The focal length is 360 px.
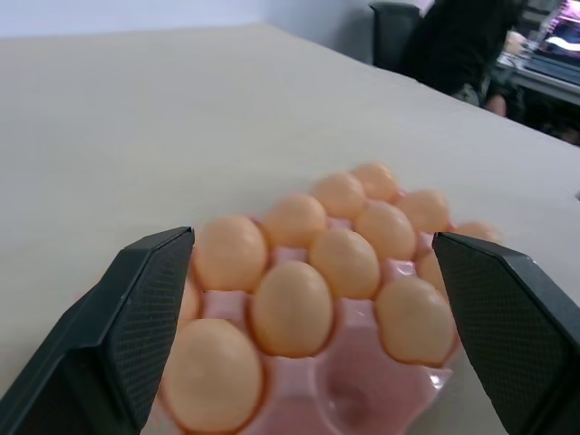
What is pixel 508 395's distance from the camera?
0.068 metres

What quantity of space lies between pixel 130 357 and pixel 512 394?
0.236 feet

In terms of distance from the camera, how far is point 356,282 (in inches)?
6.74

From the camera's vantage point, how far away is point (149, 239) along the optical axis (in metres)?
0.086

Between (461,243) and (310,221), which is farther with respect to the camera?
(310,221)

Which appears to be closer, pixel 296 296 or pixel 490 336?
pixel 490 336

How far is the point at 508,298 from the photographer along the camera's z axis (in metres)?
0.070

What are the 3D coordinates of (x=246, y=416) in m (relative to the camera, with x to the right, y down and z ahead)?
(-0.015, 0.068, 0.121)

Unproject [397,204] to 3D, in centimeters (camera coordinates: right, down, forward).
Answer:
(8.0, -1.1, 26.4)

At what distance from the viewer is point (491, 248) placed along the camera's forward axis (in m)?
0.082

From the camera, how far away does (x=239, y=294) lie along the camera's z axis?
16.2 cm

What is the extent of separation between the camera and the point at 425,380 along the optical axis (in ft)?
0.498

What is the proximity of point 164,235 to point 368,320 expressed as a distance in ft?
0.347

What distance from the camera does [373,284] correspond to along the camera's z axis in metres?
0.174

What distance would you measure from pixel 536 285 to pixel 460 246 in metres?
0.023

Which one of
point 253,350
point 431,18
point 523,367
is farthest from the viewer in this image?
point 431,18

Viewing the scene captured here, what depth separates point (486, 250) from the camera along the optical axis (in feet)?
0.262

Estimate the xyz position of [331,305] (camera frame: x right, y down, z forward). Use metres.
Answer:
(0.018, 0.039, 0.158)

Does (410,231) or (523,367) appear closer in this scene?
(523,367)

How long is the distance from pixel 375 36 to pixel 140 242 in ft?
3.547

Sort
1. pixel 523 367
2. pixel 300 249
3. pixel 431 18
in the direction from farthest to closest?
pixel 431 18, pixel 300 249, pixel 523 367

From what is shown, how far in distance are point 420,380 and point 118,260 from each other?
0.135m

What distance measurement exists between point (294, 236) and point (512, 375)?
13.5cm
